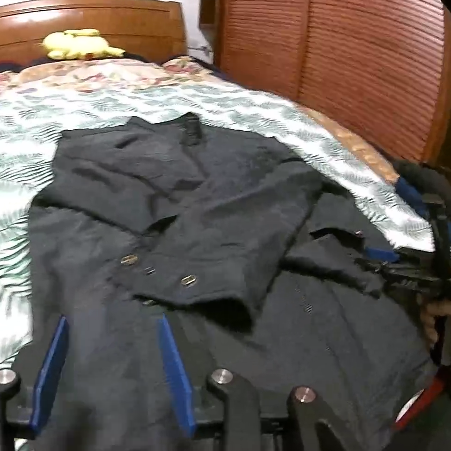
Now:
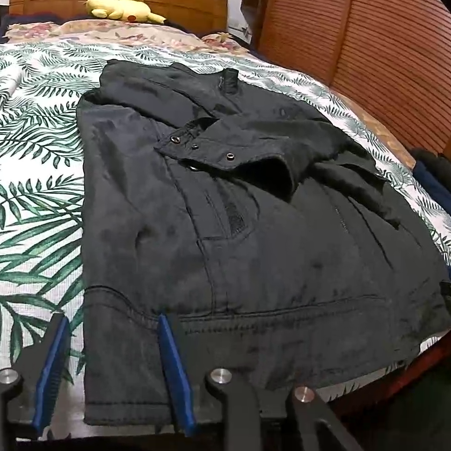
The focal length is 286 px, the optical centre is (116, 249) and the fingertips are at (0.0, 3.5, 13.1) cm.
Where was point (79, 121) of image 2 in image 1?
[29, 238]
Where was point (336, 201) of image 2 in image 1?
[309, 295]
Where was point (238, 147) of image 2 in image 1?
[196, 263]
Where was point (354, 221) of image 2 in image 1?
[329, 316]
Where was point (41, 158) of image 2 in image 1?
out of view
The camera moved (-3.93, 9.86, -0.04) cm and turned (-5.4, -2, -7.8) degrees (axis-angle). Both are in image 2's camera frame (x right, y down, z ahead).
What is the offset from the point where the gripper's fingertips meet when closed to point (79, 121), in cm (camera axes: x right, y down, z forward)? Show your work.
Same point in image 1: (29, 238)
Lens distortion: too large to triangulate
Depth by eye ≈ 30.3 cm
Right of the camera ≈ -4.3 cm
Down from the camera ≈ -14.7 cm
From the fingertips = (right, down, depth) - fingertips = (-4.3, -14.7, 30.3) - (0.0, 3.5, 13.1) = (-4.3, -18.2, 17.2) cm
Would closing now pinch that exact spot? no
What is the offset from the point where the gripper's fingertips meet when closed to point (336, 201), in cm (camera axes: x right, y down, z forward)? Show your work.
Same point in image 1: (309, 295)
Lens distortion: too large to triangulate
Depth by eye ≈ 22.7 cm
Right of the camera ≈ 22.6 cm
Down from the camera ≈ -4.9 cm
From the fingertips = (right, down, depth) - fingertips = (22.6, -4.9, 22.7) - (0.0, 3.5, 13.1) = (22.6, -8.4, 9.6) cm
Would closing now pinch that exact spot? no
